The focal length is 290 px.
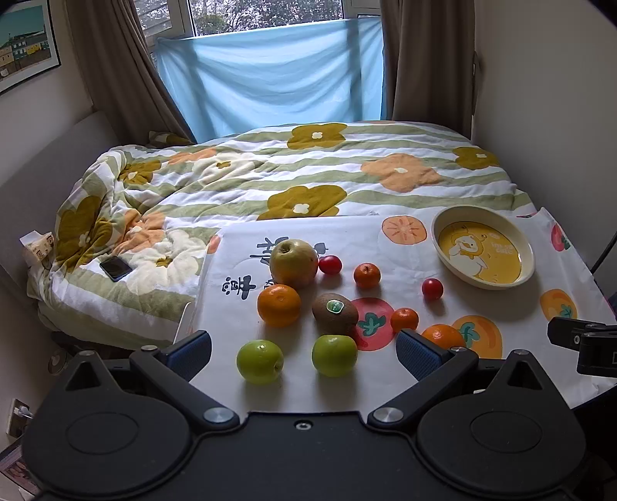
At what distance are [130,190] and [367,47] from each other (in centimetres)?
144.6

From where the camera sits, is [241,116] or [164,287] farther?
[241,116]

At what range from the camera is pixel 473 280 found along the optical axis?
1.198ft

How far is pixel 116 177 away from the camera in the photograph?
38.02 inches

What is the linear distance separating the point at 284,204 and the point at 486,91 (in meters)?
1.25

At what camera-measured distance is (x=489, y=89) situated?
1033mm

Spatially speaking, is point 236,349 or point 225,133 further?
point 225,133

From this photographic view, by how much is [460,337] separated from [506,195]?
2.618ft

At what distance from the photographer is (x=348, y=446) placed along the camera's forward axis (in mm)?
52

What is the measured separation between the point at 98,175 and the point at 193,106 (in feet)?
3.01

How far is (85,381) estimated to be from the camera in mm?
72

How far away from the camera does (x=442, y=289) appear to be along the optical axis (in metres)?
0.38

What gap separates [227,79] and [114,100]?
72.3 cm

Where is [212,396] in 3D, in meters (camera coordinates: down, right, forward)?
(0.163, -0.115, 0.324)

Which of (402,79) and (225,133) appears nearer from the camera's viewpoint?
(402,79)

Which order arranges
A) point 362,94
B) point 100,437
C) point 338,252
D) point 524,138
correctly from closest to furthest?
point 100,437 → point 338,252 → point 524,138 → point 362,94

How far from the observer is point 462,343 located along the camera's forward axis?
29.2cm

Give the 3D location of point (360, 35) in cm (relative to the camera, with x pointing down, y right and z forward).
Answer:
(-130.1, 31.9, 120.1)

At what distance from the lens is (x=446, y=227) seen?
0.48 metres

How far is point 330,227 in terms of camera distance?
0.52 metres

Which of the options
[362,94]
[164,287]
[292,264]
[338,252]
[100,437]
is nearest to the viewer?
[100,437]

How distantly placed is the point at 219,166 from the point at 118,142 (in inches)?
35.09

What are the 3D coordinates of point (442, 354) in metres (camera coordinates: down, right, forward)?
(0.033, 0.052, 0.097)
